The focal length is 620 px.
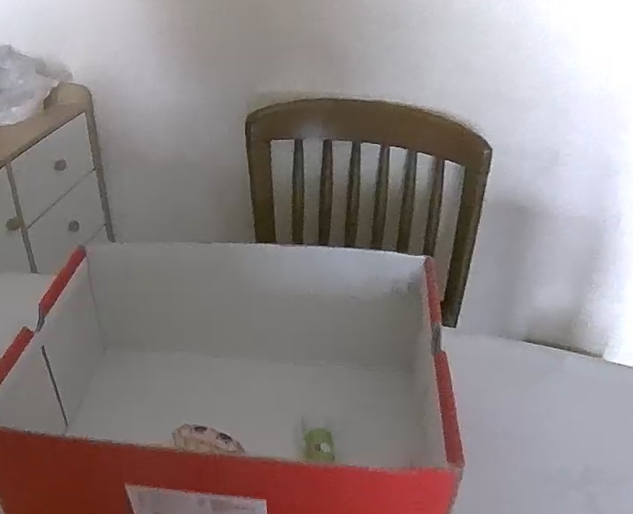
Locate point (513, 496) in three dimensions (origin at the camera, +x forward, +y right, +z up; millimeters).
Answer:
(390, 141, -159)

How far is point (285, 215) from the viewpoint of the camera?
1229 millimetres

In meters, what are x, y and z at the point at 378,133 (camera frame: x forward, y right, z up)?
(1.103, 0.114, 0.226)

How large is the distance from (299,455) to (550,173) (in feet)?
2.90

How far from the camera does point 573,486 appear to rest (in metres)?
0.40

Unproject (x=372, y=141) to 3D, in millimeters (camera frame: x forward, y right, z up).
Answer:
(1113, 104, 212)

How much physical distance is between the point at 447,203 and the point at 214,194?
468 mm

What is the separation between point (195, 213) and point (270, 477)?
41.23 inches

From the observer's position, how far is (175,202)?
1281 mm

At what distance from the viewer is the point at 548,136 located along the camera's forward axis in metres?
1.07

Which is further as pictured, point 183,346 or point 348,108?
point 348,108

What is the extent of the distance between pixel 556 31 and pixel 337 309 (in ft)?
2.57

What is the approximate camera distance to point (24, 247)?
38.74 inches

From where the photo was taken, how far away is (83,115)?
3.793ft

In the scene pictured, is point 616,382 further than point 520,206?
No

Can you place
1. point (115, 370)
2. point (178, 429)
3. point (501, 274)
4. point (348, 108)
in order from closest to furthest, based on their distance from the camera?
point (178, 429) < point (115, 370) < point (348, 108) < point (501, 274)

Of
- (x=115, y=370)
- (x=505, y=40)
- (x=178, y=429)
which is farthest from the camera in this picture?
(x=505, y=40)

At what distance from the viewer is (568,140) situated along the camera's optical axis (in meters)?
1.07

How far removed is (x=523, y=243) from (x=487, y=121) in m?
0.26

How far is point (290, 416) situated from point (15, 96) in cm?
93.7

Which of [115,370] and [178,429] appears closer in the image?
[178,429]

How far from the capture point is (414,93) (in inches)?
42.86

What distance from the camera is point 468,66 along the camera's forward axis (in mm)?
1043
